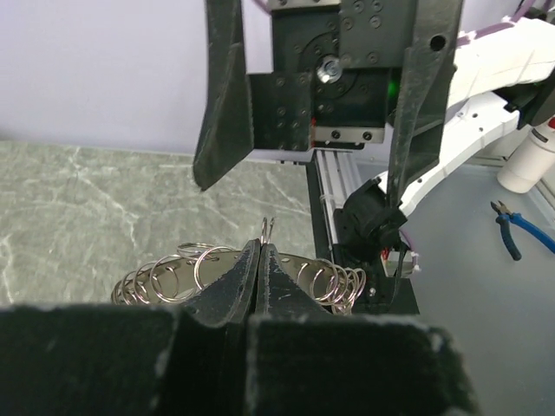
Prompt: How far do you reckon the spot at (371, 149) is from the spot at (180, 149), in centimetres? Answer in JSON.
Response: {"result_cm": 44.7}

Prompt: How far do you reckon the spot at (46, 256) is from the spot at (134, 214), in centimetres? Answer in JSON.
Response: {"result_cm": 14.9}

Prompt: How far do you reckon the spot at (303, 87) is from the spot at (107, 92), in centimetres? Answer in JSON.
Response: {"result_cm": 60.6}

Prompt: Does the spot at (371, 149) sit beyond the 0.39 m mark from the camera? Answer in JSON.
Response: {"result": true}

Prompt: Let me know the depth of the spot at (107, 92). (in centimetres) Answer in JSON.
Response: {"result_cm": 67.3}

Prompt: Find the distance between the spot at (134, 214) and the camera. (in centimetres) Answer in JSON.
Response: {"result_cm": 60.6}

